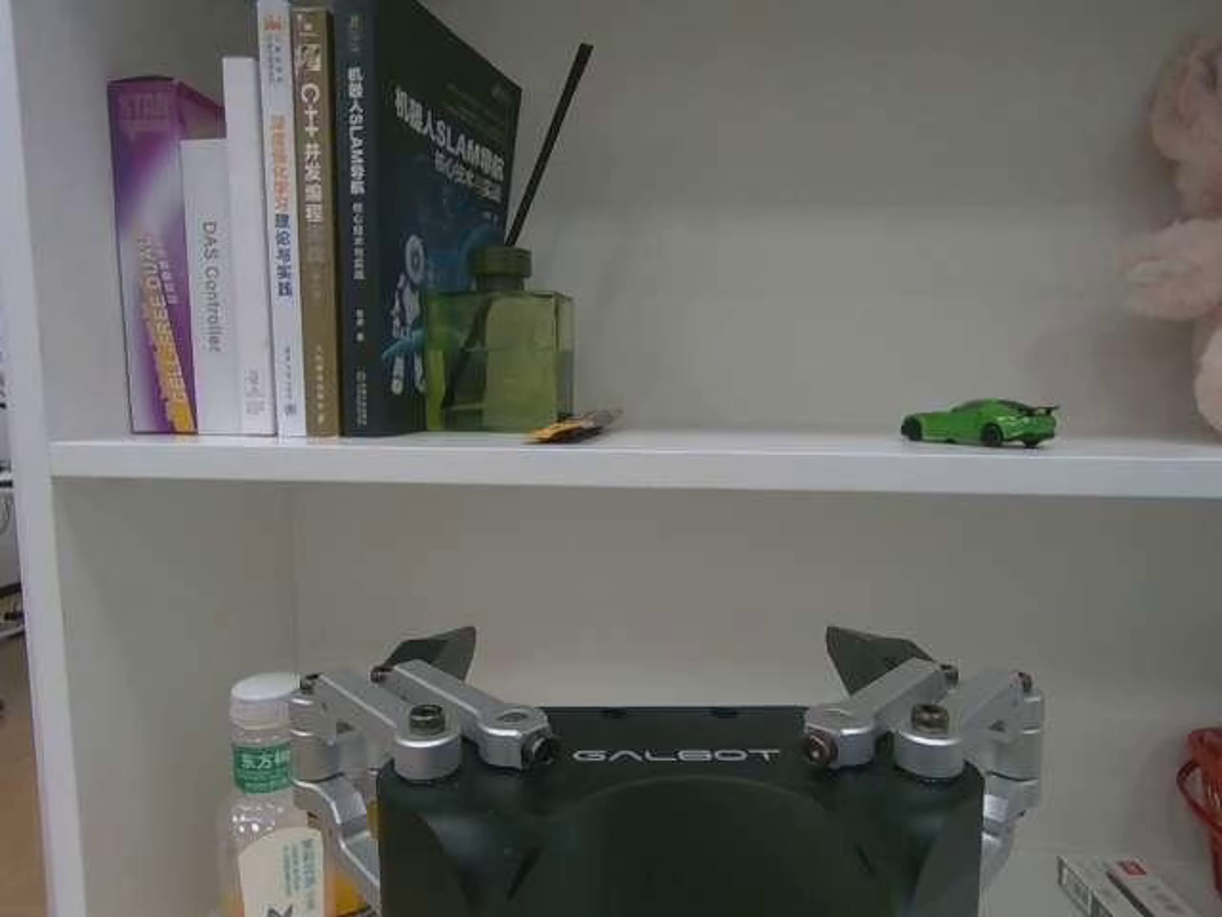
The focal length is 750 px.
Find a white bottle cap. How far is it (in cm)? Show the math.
Location: (260, 696)
Opposite edges: (264, 675), (264, 728)
Span in pixels = 728 − 675 = 53 px
Physical span ≈ 3.0 cm
Depth = focal length × physical span / span in pixels = 750 × 3.0 / 53 = 42.5 cm
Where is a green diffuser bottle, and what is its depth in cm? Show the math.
Location: (499, 342)
Opposite edges: (426, 339), (573, 339)
Span in pixels = 573 − 426 = 147 px
Physical span ≈ 9.4 cm
Depth = focal length × physical span / span in pixels = 750 × 9.4 / 147 = 48.0 cm
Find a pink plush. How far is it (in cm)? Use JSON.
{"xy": [1173, 266], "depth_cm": 45.3}
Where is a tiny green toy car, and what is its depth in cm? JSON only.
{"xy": [990, 421], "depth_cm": 38.5}
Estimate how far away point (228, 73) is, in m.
0.409
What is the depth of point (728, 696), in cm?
61.9
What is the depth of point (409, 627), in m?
0.638
